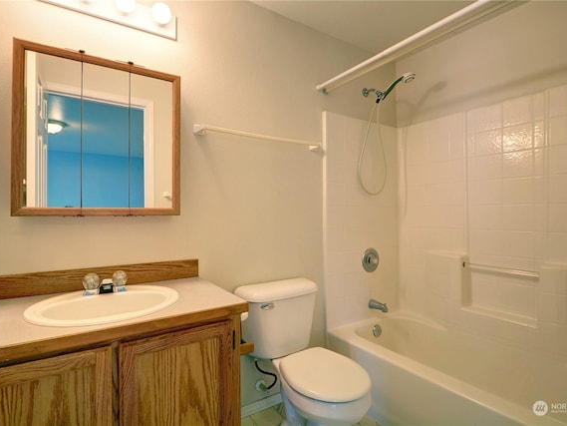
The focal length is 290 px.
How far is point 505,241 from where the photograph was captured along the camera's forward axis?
5.71ft

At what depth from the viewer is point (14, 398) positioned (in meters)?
0.78

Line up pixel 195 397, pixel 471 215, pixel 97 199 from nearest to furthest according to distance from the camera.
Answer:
pixel 195 397
pixel 97 199
pixel 471 215

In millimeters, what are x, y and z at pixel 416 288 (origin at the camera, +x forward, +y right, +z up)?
(2198, 1012, -577)

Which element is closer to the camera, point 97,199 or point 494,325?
point 97,199

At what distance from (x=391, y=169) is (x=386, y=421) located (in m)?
1.70

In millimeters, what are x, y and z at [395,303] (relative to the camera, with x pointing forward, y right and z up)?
(2314, 896, -727)

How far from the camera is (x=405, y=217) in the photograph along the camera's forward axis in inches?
91.4

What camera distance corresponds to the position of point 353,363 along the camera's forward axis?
1.38 m

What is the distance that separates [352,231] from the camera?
2084 mm

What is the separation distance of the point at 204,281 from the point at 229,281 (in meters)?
0.22

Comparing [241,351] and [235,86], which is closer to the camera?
[241,351]

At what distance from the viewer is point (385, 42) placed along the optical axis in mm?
2115

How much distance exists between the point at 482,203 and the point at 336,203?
93 centimetres

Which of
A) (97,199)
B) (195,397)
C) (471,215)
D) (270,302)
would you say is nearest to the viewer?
(195,397)

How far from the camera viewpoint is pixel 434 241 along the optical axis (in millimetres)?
2109

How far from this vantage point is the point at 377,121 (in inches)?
87.8

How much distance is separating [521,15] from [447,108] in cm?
60

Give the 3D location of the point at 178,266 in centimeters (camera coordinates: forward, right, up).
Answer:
(145, -52, -27)

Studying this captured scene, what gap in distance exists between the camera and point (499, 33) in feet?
5.87

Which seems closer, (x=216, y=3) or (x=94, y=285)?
(x=94, y=285)

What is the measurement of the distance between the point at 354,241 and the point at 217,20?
1.61 m

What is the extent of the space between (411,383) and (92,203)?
1.70 m
